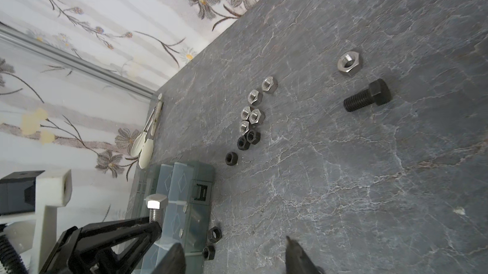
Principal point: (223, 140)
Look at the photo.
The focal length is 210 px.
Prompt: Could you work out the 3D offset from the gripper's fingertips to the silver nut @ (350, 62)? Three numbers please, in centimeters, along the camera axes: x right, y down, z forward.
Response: (14.3, -13.6, 15.5)

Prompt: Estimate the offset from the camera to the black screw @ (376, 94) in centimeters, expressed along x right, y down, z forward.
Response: (14.0, -3.9, 20.1)

